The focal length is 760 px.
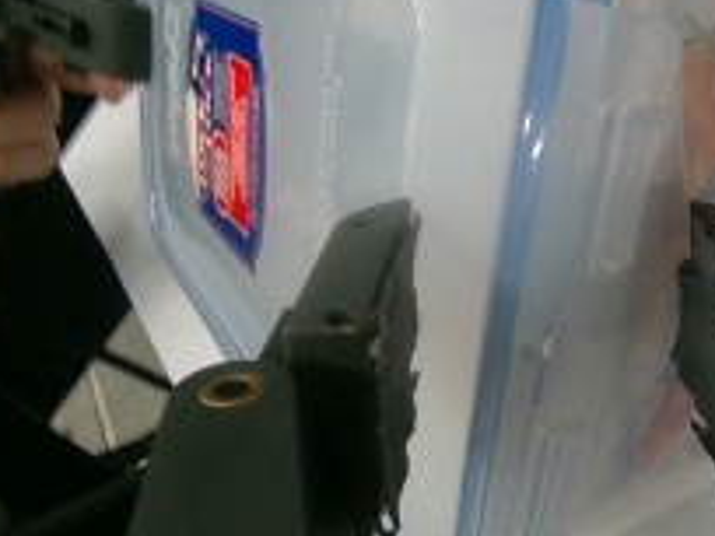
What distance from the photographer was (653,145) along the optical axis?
0.086 metres

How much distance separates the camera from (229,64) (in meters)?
0.204

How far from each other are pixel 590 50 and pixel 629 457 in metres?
0.073

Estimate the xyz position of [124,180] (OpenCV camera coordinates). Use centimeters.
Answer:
(-13.4, -5.2, 46.8)

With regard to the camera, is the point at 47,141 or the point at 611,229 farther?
the point at 47,141

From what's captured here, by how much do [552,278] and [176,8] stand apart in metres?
0.178

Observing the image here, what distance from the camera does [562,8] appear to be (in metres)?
0.077

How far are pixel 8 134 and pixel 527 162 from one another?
0.939 ft

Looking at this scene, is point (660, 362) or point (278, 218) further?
point (278, 218)

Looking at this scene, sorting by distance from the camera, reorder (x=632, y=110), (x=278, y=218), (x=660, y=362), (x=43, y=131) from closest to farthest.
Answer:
(x=632, y=110), (x=660, y=362), (x=278, y=218), (x=43, y=131)

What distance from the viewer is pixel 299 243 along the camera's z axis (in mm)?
181

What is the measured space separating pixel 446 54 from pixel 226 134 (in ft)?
0.405

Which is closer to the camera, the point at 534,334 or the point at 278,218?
the point at 534,334

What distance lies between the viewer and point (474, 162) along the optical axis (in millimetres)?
94

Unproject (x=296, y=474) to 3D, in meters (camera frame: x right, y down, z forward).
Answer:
(-0.004, 0.016, 0.060)

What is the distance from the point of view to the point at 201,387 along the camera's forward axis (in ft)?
0.241

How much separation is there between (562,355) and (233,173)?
140 mm

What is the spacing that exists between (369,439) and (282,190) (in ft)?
0.393

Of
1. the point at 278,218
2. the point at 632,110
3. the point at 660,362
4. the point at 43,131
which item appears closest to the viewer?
the point at 632,110

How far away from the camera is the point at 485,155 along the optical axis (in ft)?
0.300

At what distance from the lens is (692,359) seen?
9.5 cm

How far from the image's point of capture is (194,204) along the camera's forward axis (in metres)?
0.243

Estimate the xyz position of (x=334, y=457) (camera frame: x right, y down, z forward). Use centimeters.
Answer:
(-0.2, 1.8, 7.5)
